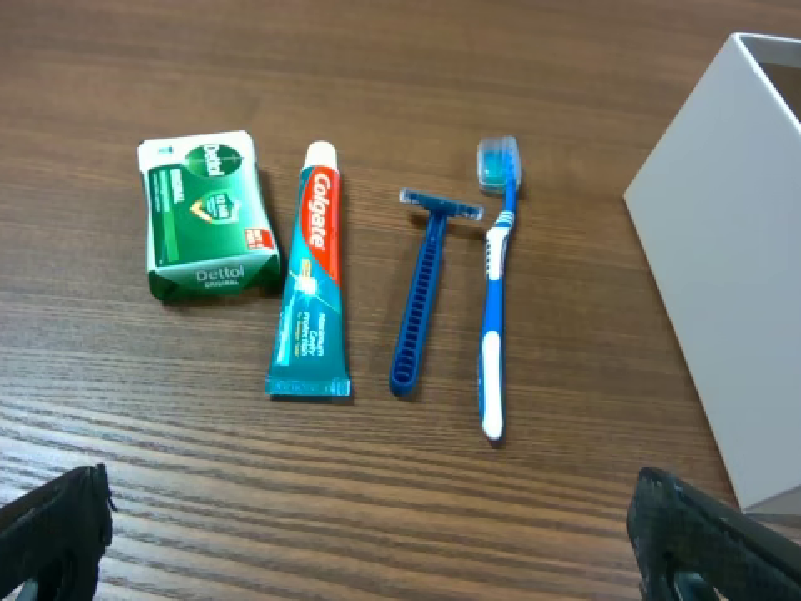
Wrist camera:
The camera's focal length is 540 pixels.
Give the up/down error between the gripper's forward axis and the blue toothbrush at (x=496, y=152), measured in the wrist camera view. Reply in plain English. 10 mm up.
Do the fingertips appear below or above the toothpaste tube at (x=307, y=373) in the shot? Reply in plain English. The fingertips appear below the toothpaste tube at (x=307, y=373) in the shot.
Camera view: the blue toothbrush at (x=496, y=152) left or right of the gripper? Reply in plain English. right
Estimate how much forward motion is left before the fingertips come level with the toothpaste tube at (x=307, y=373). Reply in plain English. 118 mm from the fingertips.
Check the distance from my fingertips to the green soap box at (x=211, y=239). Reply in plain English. The gap is 168 mm.
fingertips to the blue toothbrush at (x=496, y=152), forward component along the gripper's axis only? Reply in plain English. Close to 257 mm.
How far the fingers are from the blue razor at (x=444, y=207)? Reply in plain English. I'd put it at 210 mm.
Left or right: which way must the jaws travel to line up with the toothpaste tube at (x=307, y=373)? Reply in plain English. From what I can see, left.
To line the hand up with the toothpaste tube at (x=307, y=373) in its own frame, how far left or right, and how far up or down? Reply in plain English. You'd move 27 mm left and 53 mm down.
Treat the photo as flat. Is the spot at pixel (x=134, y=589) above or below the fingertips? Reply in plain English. In the photo, the spot at pixel (x=134, y=589) is below the fingertips.
